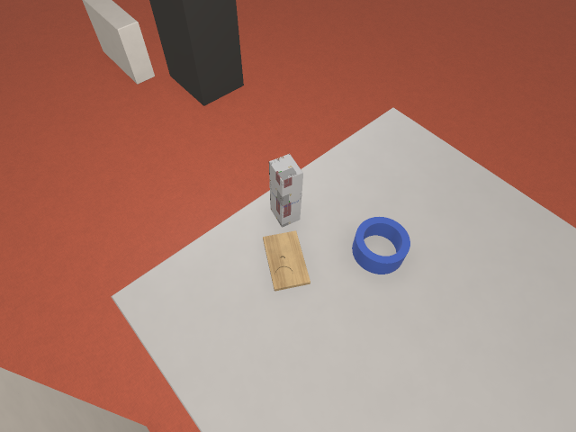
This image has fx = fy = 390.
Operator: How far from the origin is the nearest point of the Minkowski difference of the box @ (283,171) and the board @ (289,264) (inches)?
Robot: 0.7 inches
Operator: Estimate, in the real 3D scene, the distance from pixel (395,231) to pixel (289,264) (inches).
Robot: 8.9 inches
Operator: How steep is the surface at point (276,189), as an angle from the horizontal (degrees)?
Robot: 90°
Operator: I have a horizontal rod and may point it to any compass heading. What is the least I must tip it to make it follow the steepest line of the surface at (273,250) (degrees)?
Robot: 0°
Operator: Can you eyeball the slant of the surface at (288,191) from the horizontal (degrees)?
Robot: 90°
